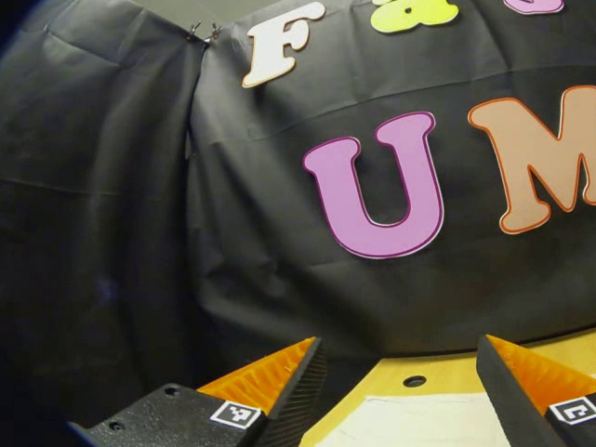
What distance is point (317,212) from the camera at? approx. 63.9 centimeters
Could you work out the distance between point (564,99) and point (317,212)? approx. 59.1 centimeters
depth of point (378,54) approx. 55.6 centimeters
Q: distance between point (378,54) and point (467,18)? approx. 24.2 centimeters
